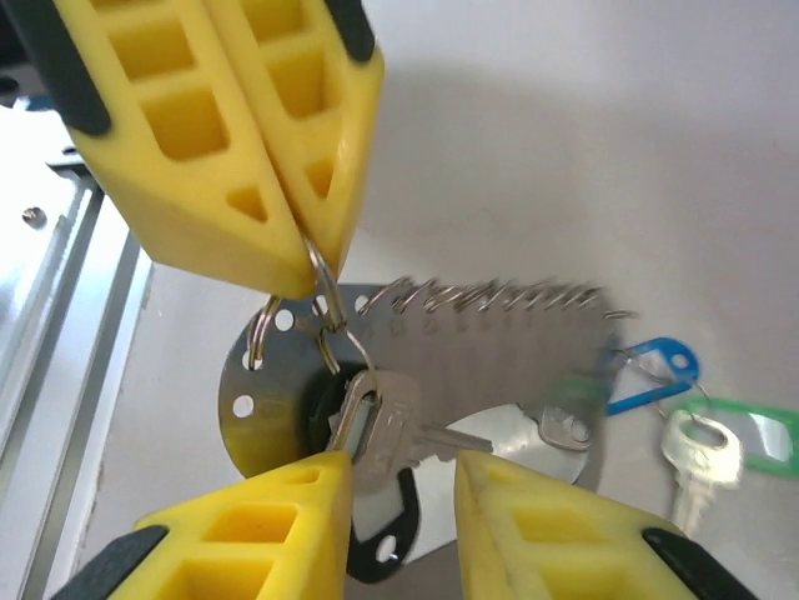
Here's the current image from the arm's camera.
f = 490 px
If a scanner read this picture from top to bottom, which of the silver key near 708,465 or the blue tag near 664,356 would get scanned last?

the silver key

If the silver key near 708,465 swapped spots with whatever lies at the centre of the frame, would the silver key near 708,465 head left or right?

left

